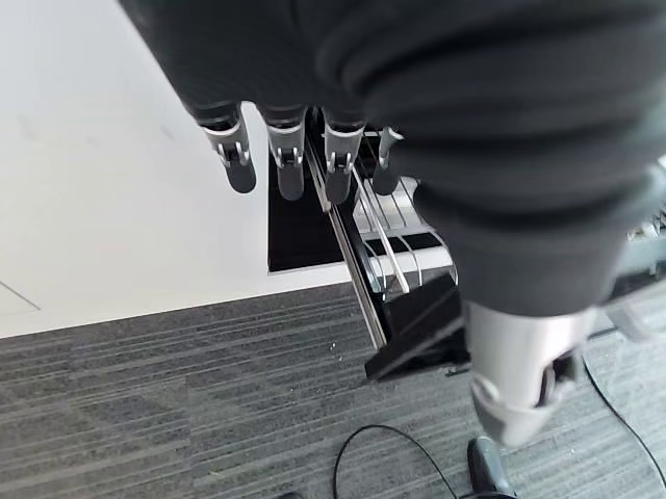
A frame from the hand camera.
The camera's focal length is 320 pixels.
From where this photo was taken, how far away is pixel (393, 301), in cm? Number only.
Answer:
27.9
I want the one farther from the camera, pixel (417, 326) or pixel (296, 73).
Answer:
pixel (417, 326)
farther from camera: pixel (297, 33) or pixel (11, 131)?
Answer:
pixel (11, 131)
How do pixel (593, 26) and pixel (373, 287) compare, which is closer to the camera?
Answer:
pixel (593, 26)
